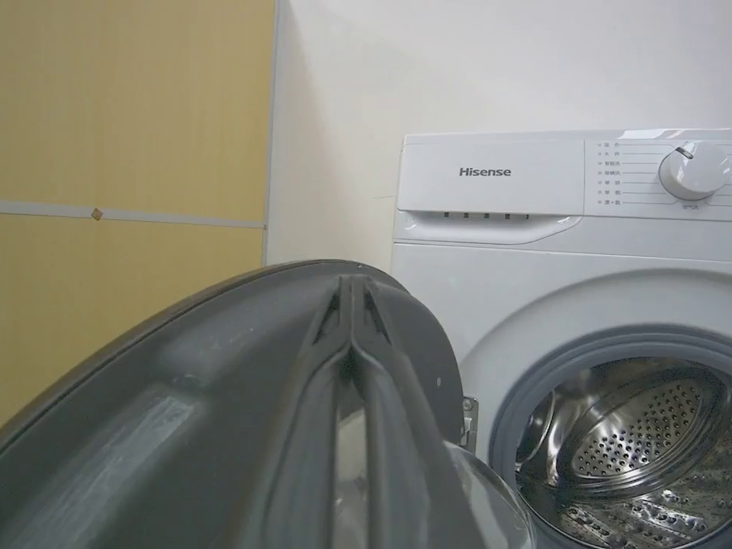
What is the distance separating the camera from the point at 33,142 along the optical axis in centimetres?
54.7

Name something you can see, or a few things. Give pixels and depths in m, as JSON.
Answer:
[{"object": "yellow wall", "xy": [64, 152], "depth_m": 0.590}]

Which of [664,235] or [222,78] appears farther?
[222,78]

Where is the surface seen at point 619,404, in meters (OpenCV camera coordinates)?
(0.485, 0.250, 0.712)

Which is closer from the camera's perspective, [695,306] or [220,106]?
[695,306]

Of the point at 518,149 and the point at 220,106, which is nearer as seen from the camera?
the point at 518,149

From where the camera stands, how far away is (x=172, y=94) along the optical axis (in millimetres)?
776

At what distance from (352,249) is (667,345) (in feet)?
2.499

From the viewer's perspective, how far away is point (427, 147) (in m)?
0.442

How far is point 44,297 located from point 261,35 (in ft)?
2.861

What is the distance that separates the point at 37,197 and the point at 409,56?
871 millimetres

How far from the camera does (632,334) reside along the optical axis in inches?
15.37

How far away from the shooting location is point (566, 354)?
16.22 inches

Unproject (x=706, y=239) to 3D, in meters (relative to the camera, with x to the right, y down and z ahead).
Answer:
(0.335, -0.034, 0.357)

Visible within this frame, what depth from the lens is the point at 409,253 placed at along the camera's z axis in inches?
17.45

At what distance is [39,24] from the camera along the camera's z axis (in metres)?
0.534

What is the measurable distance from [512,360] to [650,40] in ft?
2.733

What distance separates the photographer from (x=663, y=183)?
0.366m
